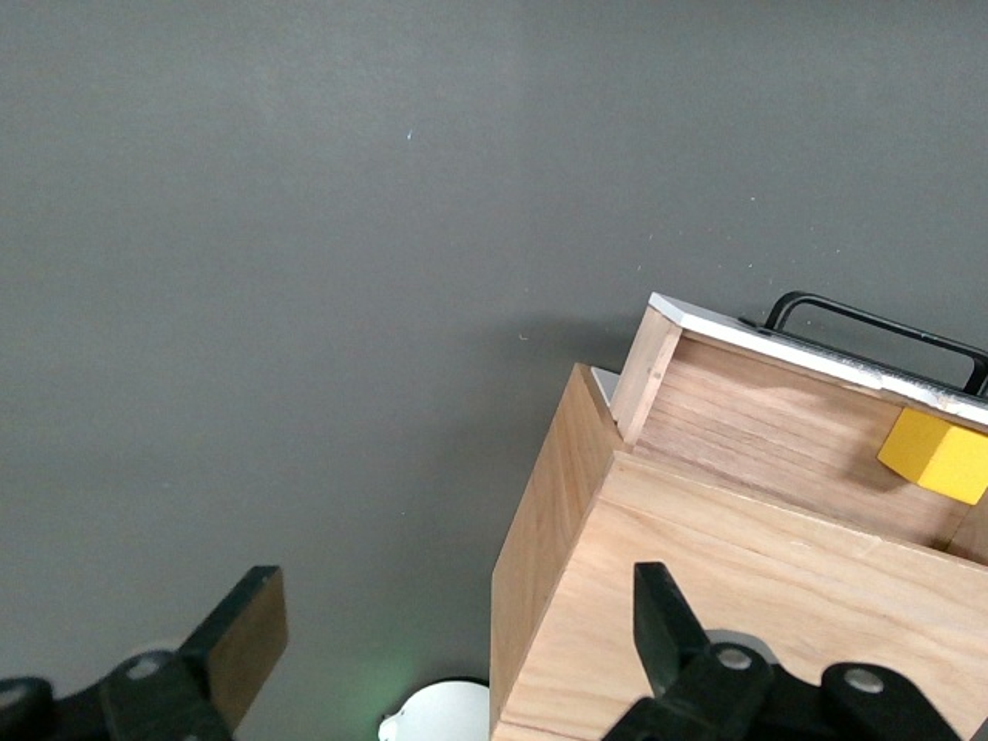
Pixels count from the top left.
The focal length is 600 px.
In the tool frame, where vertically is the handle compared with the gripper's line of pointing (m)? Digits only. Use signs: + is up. 0.079
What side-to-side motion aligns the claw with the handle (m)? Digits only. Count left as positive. -0.264
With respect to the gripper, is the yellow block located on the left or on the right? right
